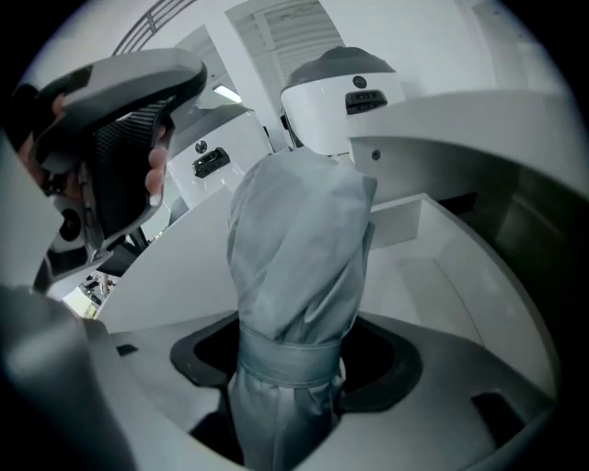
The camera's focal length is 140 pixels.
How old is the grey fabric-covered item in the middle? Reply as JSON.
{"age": null, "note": "can't tell from the photo"}
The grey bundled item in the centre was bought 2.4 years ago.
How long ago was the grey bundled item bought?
2.4 years ago
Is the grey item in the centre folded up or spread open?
Folded up
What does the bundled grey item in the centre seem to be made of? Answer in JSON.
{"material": "fabric"}
Please give distance of the umbrella at pixel (299,247) from the spot at pixel (276,164). Reply in plain English.
Straight-line distance, the umbrella at pixel (299,247) to the spot at pixel (276,164): 4.6 cm.
